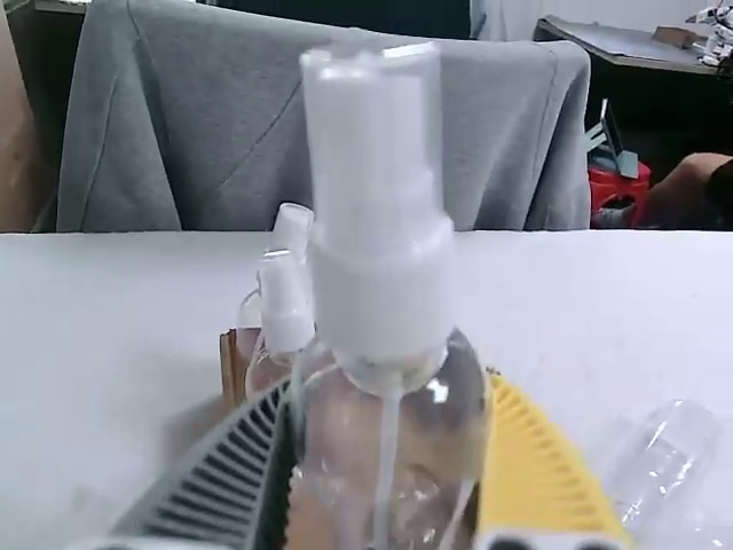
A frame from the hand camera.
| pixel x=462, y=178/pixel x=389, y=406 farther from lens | pixel x=462, y=178 |
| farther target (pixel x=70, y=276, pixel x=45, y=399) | pixel x=70, y=276 |
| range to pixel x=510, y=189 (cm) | 50.1 |
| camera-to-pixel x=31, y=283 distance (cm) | 35.9 |
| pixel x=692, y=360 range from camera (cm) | 38.6 |
